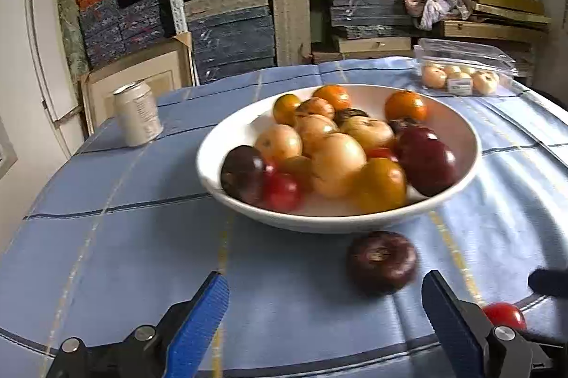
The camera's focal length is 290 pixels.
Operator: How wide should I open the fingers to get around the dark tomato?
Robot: About 4 cm.
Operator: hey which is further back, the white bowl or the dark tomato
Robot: The white bowl.
